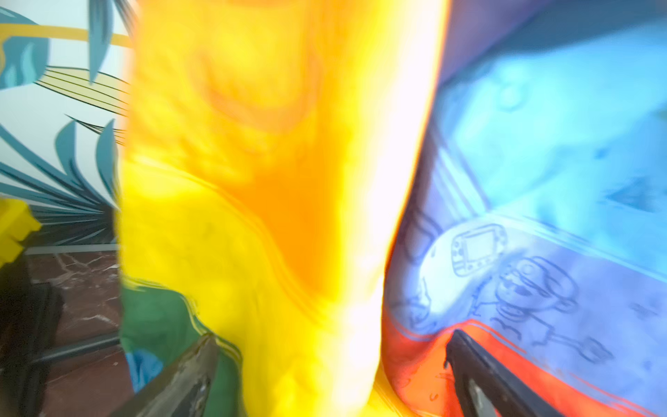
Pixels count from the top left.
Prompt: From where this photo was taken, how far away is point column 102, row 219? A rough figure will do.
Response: 48 cm.

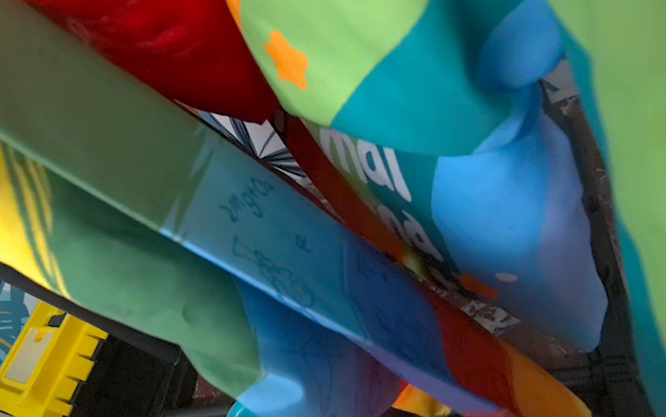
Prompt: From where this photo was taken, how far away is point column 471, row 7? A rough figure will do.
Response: 9 cm.

